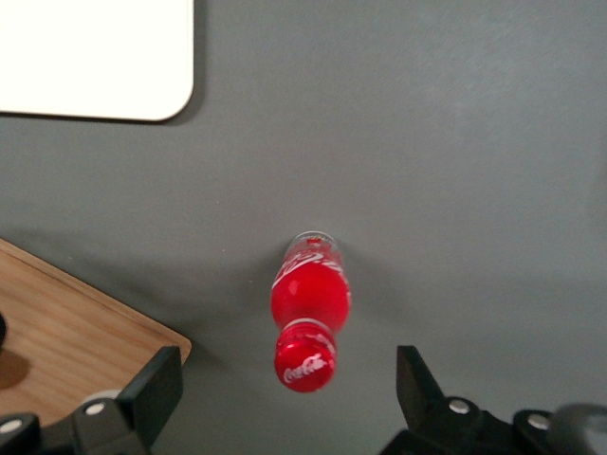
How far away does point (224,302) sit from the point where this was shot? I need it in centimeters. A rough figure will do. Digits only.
36
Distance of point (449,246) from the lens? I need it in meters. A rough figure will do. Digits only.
0.35
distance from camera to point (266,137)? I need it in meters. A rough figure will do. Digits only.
0.33
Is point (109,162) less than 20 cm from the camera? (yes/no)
No.
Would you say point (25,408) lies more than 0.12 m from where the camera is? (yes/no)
Yes.
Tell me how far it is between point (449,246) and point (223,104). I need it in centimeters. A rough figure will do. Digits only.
25
